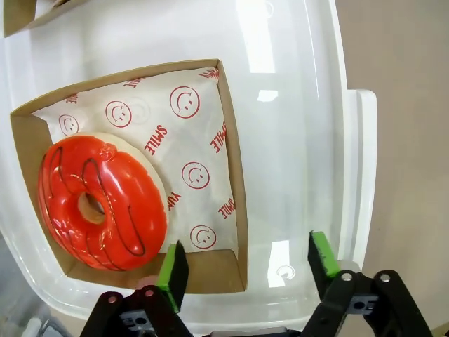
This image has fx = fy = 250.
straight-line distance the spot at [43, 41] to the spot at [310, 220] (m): 0.226
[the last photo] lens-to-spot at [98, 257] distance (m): 0.140
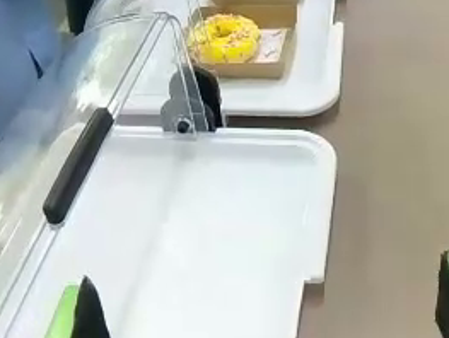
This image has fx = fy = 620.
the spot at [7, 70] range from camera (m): 0.866
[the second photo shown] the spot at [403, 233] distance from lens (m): 0.548
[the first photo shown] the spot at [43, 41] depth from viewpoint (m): 0.133
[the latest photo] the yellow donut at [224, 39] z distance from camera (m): 0.739
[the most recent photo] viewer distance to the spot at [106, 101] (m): 0.421
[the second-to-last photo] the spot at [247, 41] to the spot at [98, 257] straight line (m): 0.155
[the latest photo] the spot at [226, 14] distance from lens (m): 0.785
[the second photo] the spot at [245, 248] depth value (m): 0.548
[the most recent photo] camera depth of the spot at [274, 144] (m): 0.621
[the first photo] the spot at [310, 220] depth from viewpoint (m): 0.157
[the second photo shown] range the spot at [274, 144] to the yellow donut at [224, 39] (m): 0.184
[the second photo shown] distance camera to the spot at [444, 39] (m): 0.754
